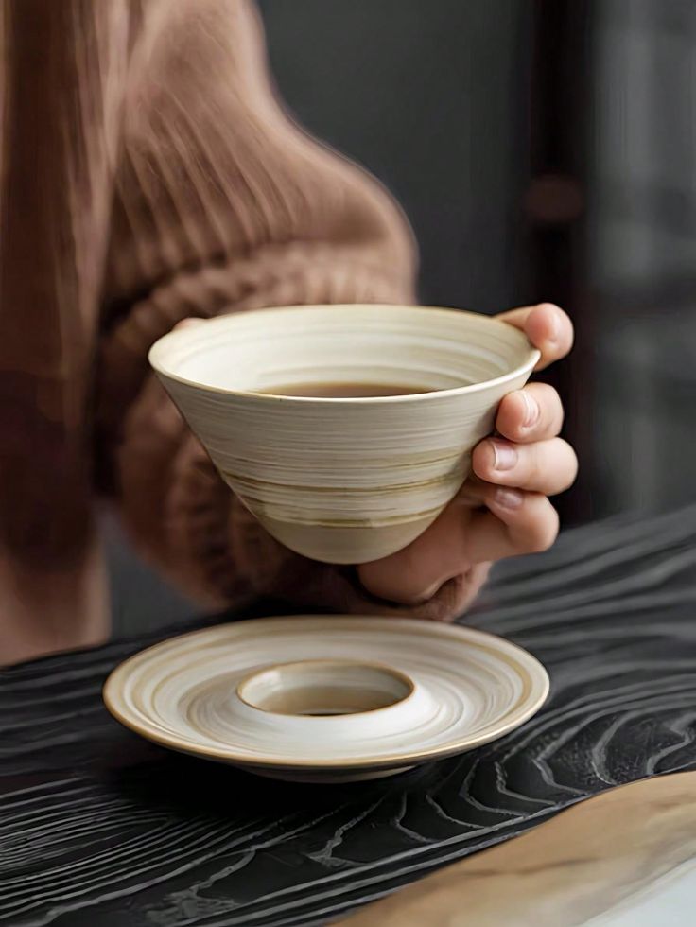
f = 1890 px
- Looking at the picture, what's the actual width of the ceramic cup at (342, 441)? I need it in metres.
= 0.091
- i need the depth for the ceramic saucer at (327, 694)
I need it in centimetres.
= 52.1
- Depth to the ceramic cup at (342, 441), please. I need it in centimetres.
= 47.1
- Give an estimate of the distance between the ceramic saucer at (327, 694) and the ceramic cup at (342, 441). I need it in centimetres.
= 8.5
